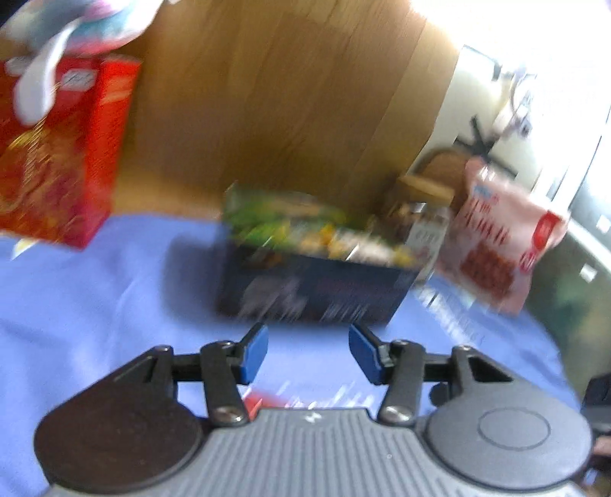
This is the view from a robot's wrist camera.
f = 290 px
Operator: Point to the blue cloth, then give the depth in mm. Answer in JSON.
Robot: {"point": [96, 306], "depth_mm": 181}
Operator: I'd like the distance from the camera to the dark box @ 317,291. (in mm) Answer in JSON.
Robot: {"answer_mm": 254}
Operator: What's the z-distance of the spot at pixel 172,181 from the camera? (in mm) Answer in JSON.
Robot: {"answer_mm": 340}
Operator: the spot at pixel 400,261 vs the spot at pixel 457,447, which is further away
Answer in JSON.
Robot: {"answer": "spot at pixel 400,261"}
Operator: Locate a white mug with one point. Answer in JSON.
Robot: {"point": null}
